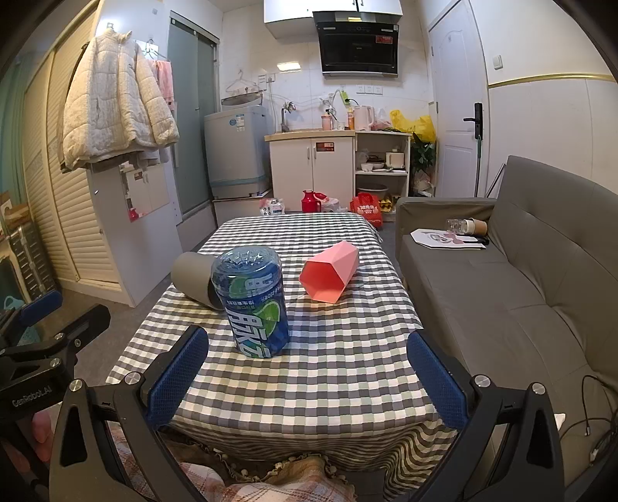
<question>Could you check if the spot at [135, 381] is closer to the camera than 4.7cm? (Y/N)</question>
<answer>N</answer>
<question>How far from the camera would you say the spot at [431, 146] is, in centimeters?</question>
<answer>About 177cm from the camera.</answer>
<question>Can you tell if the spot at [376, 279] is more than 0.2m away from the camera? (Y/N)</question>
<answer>Y</answer>
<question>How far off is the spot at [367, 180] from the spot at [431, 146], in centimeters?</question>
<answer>I'd say 70cm.</answer>
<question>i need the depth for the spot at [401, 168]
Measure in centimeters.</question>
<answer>192cm from the camera.</answer>
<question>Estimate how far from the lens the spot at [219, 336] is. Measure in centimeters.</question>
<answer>The spot at [219, 336] sits about 28cm away.</answer>
